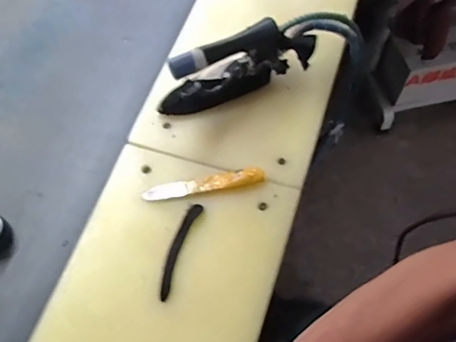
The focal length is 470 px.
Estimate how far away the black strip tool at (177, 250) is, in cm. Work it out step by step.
Opposite edges: (197, 204), (159, 300)
True size across the view: about 13.8 cm
Size in pixels = sqrt((197 - 159)^2 + (300 - 204)^2) = 103 px
Depth = focal length * true size / size in pixels = 470 * 13.8 / 103 = 63.0 cm
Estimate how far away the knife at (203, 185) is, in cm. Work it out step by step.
Opposite edges: (141, 196), (264, 174)
True size across the view: about 17.7 cm
Size in pixels = sqrt((264 - 141)^2 + (196 - 174)^2) = 125 px
Depth = focal length * true size / size in pixels = 470 * 17.7 / 125 = 66.6 cm
